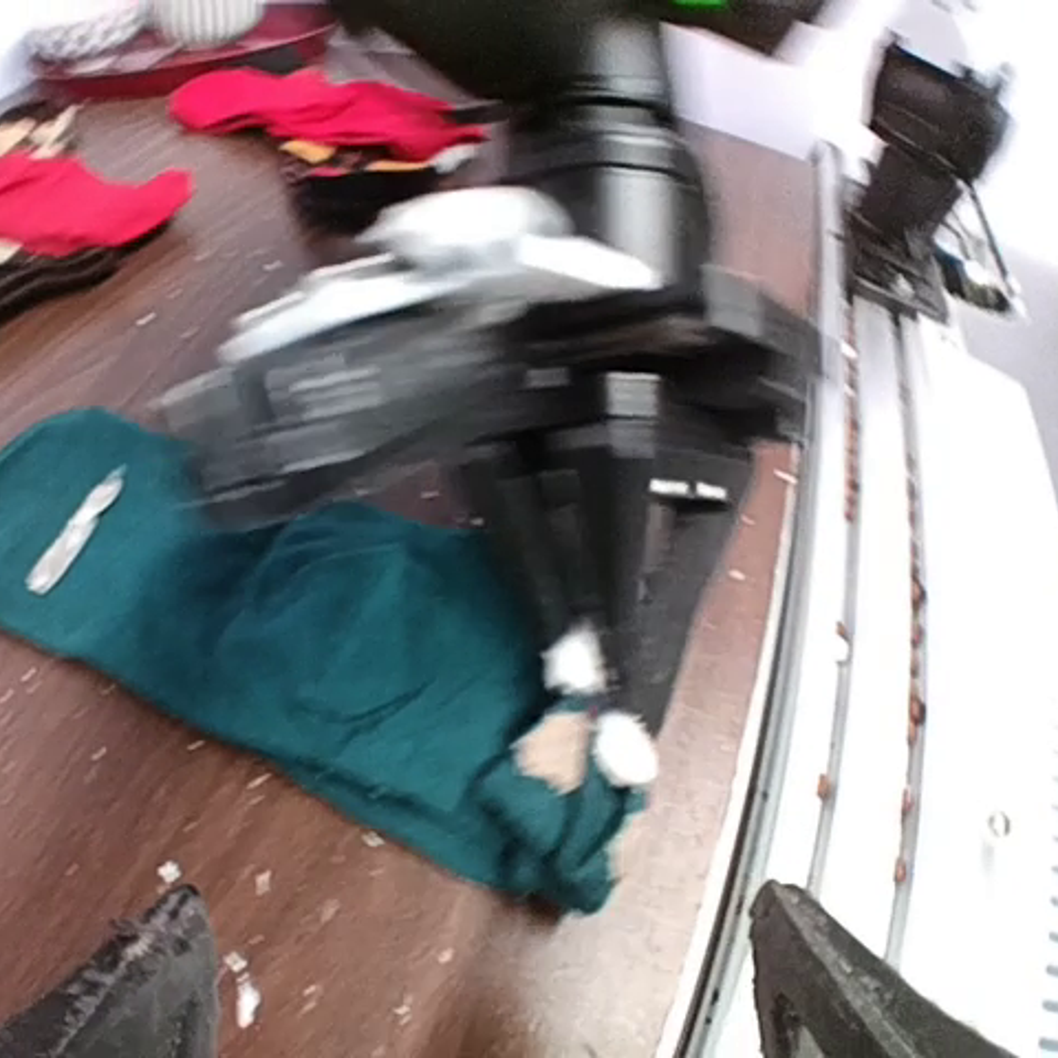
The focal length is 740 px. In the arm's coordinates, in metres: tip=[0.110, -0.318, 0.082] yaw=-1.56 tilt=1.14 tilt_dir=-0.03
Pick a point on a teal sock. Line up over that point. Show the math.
Teal sock: pixel (281, 616)
Where the gripper would land: (457, 989)
Error right in the image ≈ -0.050 m
Error up in the image ≈ 0.093 m
Image right, in the arm's axes = (cos(yaw), sin(yaw)) = (cos(-1.56), sin(-1.56)) = (0.011, -1.000)
Image up, in the arm's axes = (-sin(yaw), cos(yaw)) = (1.000, 0.011)
Move = error right × image right + error up × image up = -0.050 × (0.011, -1.000) + 0.093 × (1.000, 0.011) = (0.092, 0.051) m
New position = tip + move = (0.110, -0.318) + (0.092, 0.051) = (0.202, -0.267) m
Distance to move = √(0.092² + 0.051²) = 0.105 m
Lined up before the move (within 0.02 m)? 0.105 ≥ 0.02, so no
